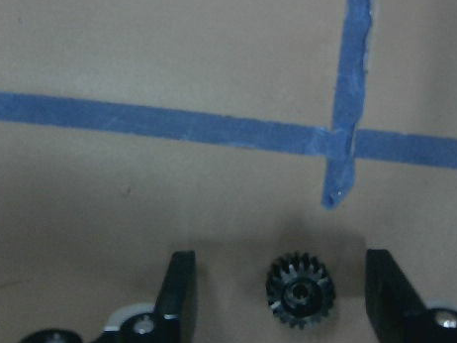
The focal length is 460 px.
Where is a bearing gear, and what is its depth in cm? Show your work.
Location: (299, 285)
Edges: (269, 304), (328, 276)
Apparent span = sqrt((328 - 269)^2 + (304 - 276)^2) = 65 px
Real span: about 2.2 cm
Distance from the camera = focal length * real span / apparent span = 460 * 2.2 / 65 = 15.6 cm
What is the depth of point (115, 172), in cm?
15.7
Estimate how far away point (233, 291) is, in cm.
15.8
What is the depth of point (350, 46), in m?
0.15
